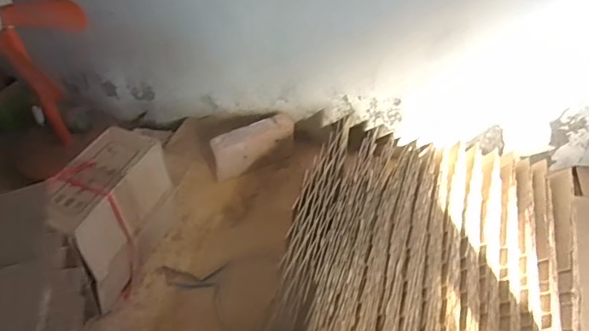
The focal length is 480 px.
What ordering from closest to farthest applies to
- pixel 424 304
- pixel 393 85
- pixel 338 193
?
pixel 424 304 → pixel 338 193 → pixel 393 85

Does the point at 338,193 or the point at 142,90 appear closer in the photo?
the point at 338,193

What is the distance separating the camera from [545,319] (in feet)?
2.742

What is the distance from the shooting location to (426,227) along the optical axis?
94.7cm

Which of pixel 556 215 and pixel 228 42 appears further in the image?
pixel 228 42

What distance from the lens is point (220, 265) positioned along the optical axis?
1.123 metres

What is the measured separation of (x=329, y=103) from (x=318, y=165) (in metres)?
0.293

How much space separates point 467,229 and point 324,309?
0.353 m

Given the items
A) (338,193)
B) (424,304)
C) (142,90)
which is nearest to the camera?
(424,304)

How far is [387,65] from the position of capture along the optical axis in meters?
1.219

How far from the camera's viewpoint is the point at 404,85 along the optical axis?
123.9 cm

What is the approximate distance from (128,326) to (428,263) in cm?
62.2

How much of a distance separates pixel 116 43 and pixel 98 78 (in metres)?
0.139

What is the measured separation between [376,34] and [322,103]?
0.242m

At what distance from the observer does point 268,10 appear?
1239mm

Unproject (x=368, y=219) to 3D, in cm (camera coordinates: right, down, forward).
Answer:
(14.8, 10.8, 95.3)

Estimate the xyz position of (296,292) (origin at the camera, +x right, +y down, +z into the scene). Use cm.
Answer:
(0.4, 22.0, 82.6)

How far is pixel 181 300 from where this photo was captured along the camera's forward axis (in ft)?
3.438

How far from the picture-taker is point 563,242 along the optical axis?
97.8 cm

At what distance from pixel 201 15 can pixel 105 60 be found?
0.363 metres

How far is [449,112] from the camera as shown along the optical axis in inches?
49.04

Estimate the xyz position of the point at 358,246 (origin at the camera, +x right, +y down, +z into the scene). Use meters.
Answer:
(0.123, 0.155, 0.908)

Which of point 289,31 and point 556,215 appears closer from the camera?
point 556,215
